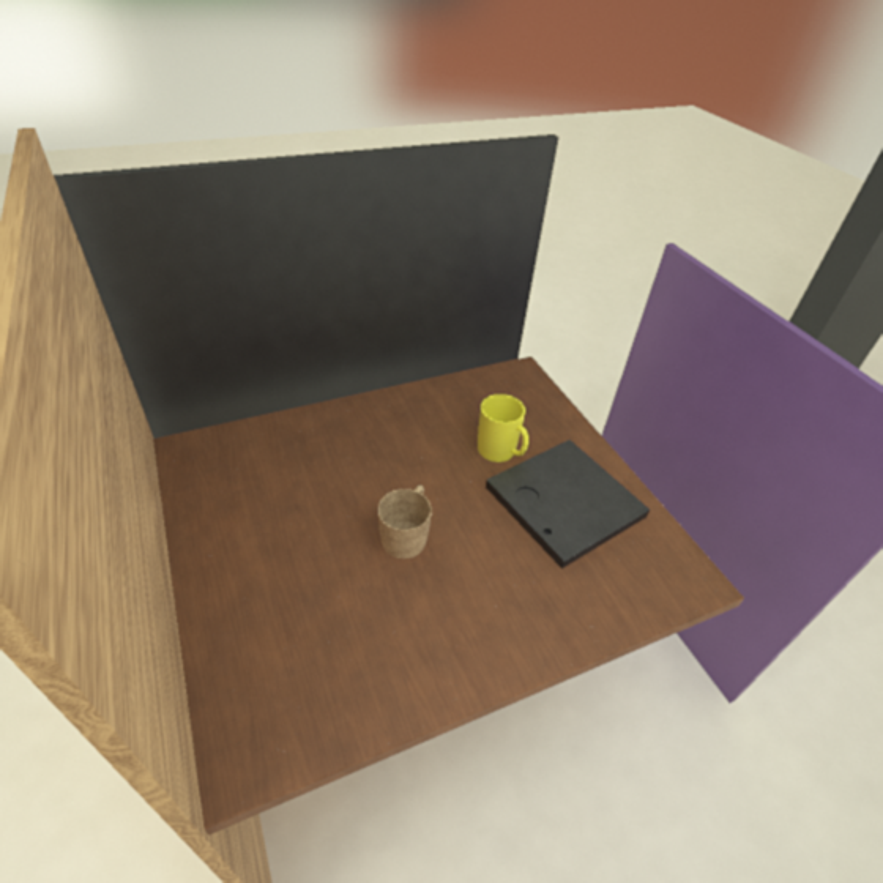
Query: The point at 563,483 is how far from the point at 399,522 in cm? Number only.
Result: 32
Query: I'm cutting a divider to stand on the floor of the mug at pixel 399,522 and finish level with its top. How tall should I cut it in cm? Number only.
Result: 8
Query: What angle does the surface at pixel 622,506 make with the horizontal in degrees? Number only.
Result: 0
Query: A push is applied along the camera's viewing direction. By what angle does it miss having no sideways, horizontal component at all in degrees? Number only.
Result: 46
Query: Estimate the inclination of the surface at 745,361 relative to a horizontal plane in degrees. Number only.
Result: 90
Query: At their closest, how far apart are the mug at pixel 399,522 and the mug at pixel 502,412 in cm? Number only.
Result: 18
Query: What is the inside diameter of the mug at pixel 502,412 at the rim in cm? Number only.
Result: 8
